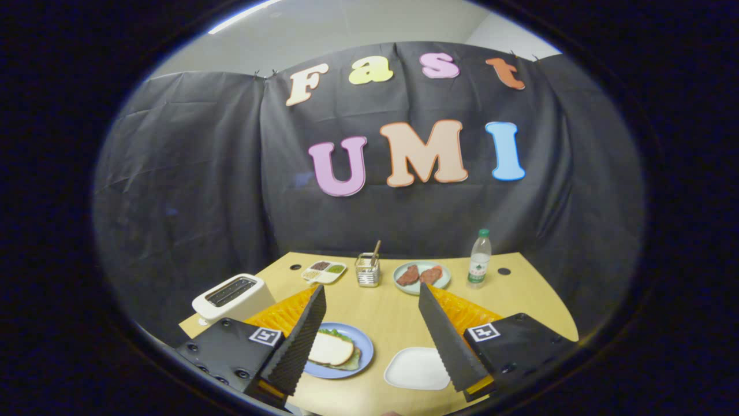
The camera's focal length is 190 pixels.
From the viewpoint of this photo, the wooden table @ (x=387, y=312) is 47 cm away.
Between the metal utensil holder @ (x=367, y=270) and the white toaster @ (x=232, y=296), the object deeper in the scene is the metal utensil holder.
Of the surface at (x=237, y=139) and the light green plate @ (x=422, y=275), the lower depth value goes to the light green plate @ (x=422, y=275).
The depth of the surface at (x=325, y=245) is 95 cm.
